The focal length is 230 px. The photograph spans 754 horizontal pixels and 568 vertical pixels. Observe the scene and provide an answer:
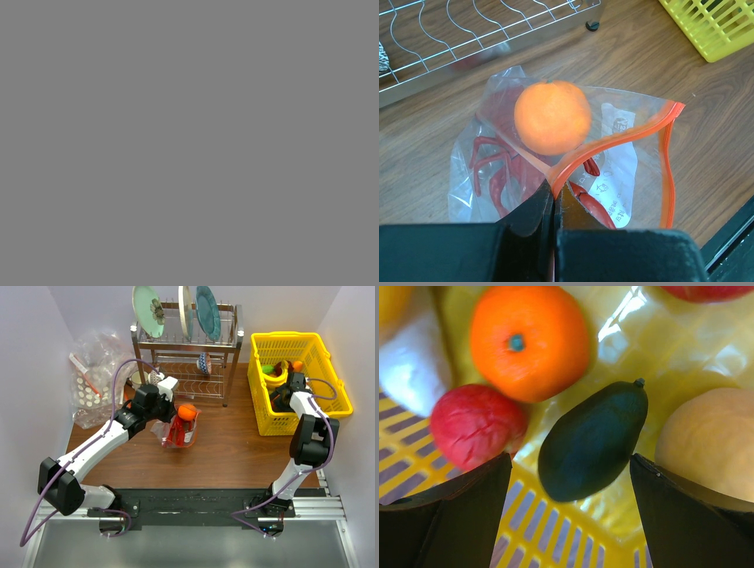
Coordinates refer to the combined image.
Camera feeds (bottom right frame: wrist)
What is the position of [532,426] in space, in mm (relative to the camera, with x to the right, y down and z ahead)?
(-34, -4, 202)

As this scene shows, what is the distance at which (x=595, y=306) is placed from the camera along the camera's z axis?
6.10 inches

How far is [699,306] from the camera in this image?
0.142 meters

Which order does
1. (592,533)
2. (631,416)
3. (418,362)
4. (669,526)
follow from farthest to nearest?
1. (592,533)
2. (418,362)
3. (631,416)
4. (669,526)

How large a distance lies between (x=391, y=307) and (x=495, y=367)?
0.178ft

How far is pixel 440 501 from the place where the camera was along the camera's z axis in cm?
7.1

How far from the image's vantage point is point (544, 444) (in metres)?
0.156

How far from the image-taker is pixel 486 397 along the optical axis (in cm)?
15.9

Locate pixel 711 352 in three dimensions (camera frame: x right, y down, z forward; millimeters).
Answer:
(93, -51, 150)

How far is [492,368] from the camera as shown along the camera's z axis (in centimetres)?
13.2

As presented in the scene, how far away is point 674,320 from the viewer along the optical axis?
0.485ft

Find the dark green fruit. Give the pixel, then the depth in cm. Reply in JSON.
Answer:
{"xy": [593, 441], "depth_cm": 13.5}

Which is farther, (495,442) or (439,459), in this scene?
(439,459)

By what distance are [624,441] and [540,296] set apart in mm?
92

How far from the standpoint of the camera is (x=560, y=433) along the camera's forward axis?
144mm

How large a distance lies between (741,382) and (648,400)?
0.060m

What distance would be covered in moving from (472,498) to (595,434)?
0.074 m

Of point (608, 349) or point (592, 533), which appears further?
point (592, 533)
